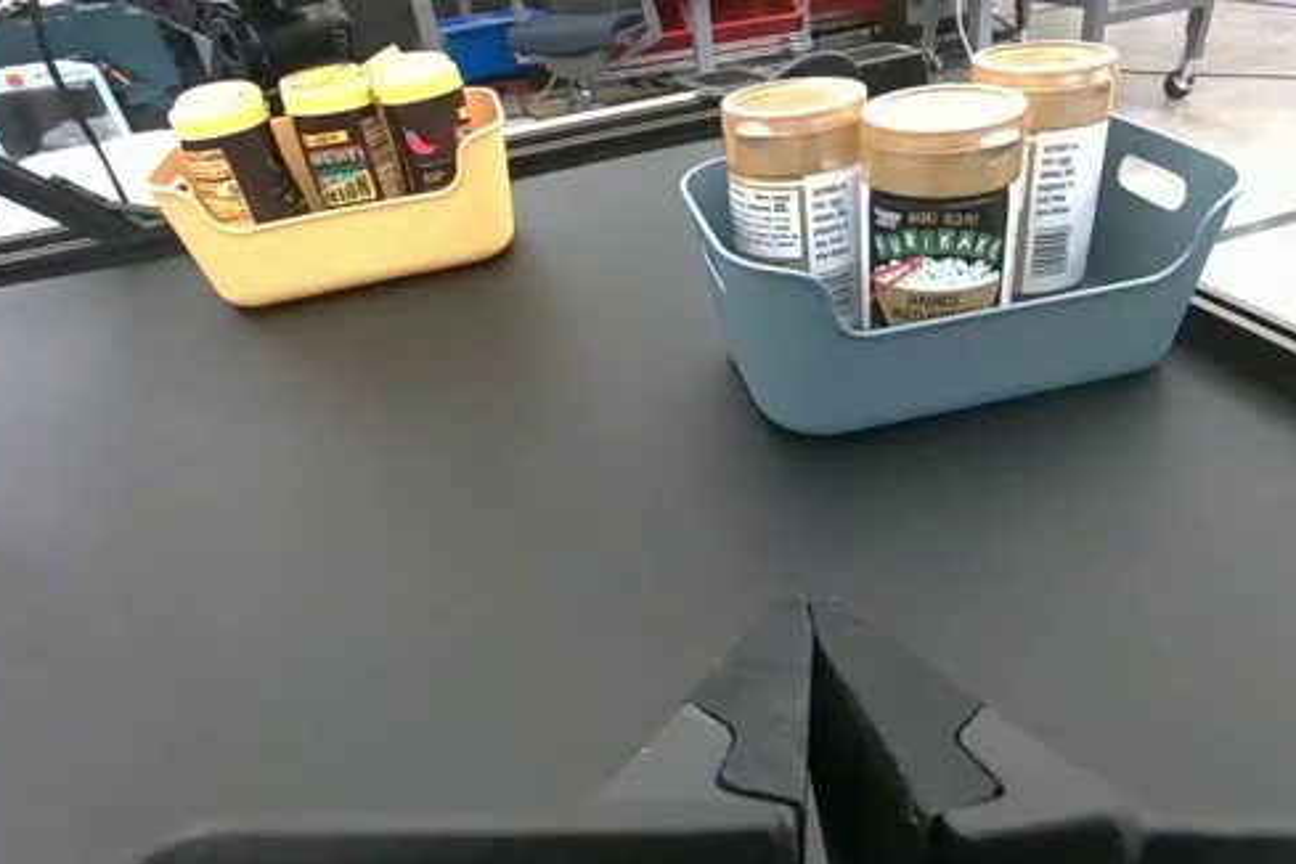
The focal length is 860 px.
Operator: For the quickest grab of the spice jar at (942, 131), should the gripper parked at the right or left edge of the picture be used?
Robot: right
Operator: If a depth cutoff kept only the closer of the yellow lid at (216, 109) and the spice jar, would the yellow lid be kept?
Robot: no
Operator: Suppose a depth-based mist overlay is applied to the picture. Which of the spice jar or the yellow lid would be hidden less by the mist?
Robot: the spice jar
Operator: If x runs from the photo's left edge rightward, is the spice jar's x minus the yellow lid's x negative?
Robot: no
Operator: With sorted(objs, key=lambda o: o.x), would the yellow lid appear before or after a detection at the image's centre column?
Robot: before
